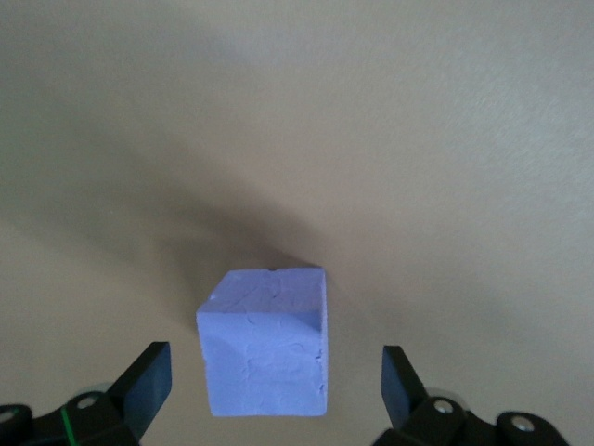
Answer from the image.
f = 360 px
Tell me if the purple block would slide into a 3 cm opening without touching the sides.
Answer: No.
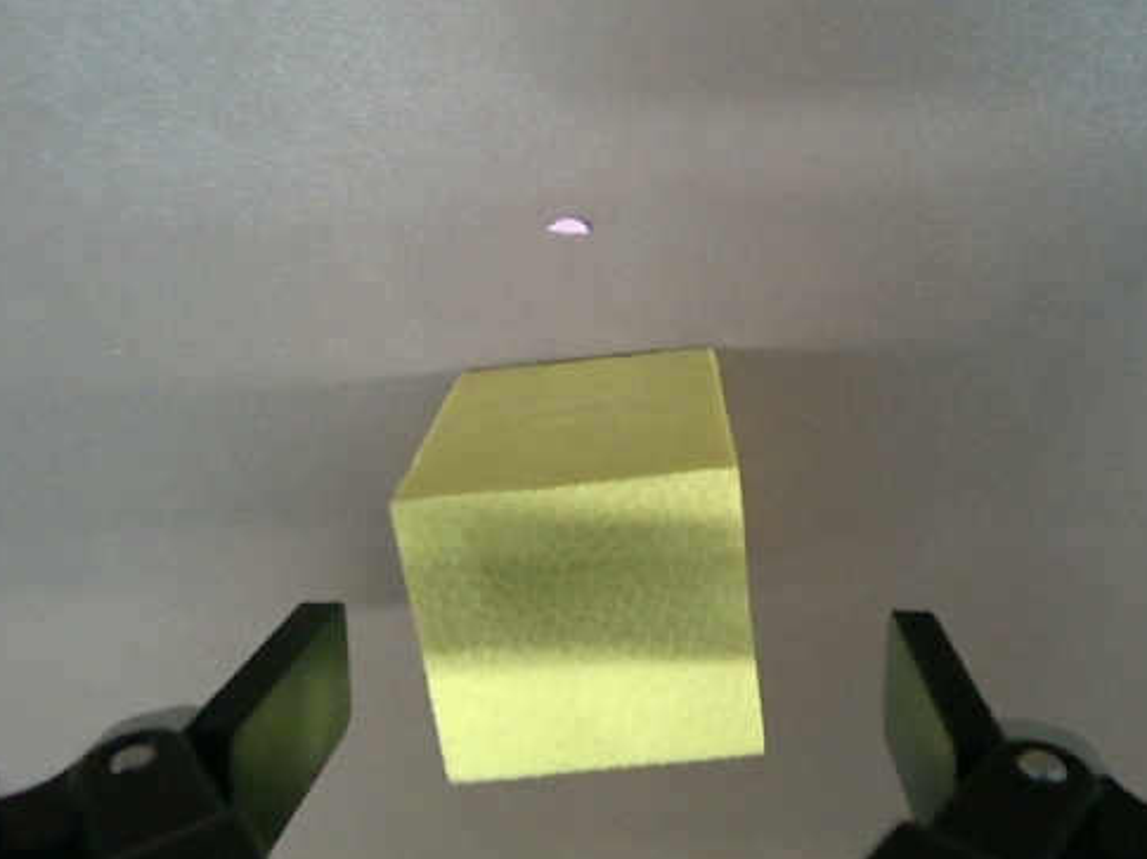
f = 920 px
Tell me if the yellow block would slide into a 13 cm opening without touching the sides.
Answer: Yes.
